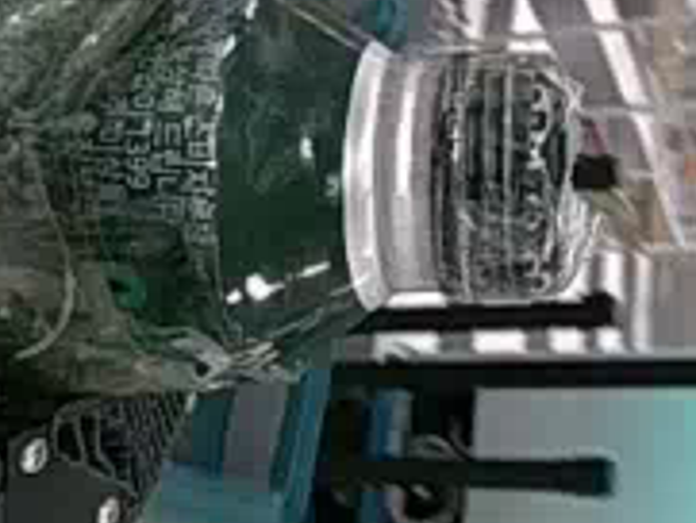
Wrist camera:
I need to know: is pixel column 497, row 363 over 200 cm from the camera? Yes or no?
no
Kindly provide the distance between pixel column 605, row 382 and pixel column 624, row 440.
roughly 82 cm
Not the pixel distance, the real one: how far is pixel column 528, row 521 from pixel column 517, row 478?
roughly 57 cm
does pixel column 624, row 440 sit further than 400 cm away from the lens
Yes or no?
no
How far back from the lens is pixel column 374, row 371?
roughly 155 cm
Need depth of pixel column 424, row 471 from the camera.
roughly 162 cm
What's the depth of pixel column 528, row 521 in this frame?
roughly 203 cm
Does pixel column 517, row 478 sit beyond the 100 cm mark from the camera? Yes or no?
yes
